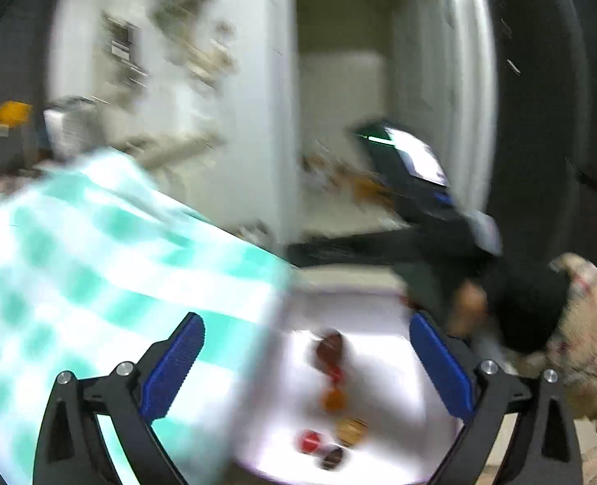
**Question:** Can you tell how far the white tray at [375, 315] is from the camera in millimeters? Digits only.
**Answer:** 424

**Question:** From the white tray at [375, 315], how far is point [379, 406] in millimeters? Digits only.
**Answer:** 162

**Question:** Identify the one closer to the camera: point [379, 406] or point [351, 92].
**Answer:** point [379, 406]

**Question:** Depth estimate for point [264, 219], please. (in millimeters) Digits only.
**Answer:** 1330

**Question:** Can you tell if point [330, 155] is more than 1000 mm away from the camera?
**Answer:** yes

